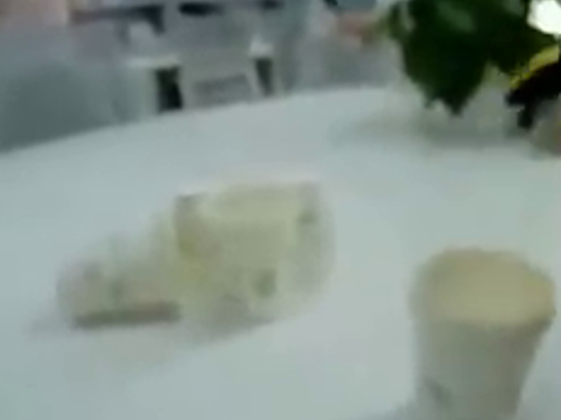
Question: If the robot must leave behind whichever item appears nearer the bottom of the photo, which of the plant at pixel x=460, y=32 or the white paper cup at pixel x=460, y=336 does it take?
(1) the plant
(2) the white paper cup
Answer: 1

Question: Reading the picture as a north-up map, is the white paper cup at pixel x=460, y=336 further north than the plant at pixel x=460, y=32?
(1) yes
(2) no
Answer: 2

Question: To push the white paper cup at pixel x=460, y=336 off the farther of the photo's left and right edges, which side of it do I poke, left or right?
(1) right
(2) left
Answer: 1

